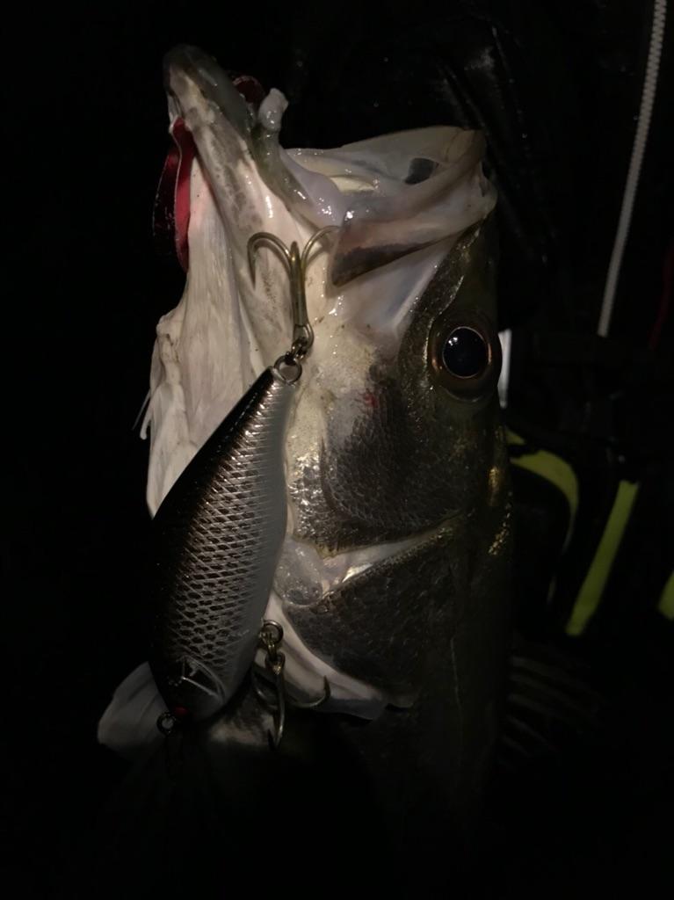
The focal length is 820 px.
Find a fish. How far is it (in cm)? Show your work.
Position in the image: (351, 443)
Edge pixels: (275, 90), (414, 852)
Apparent size = √((414 − 275)² + (852 − 90)²) = 775 px
Physical size ≈ 18.6 cm
Depth = focal length × physical size / apparent size = 820 × 18.6 / 775 = 19.7 cm
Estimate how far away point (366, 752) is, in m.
0.23
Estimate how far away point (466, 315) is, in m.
0.20
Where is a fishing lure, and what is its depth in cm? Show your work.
Position in the image: (226, 533)
Edge pixels: (169, 731), (294, 245)
Apparent size = √((294 − 169)² + (731 − 245)²) = 502 px
Physical size ≈ 11.3 cm
Depth = focal length × physical size / apparent size = 820 × 11.3 / 502 = 18.5 cm
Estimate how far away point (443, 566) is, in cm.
21.3
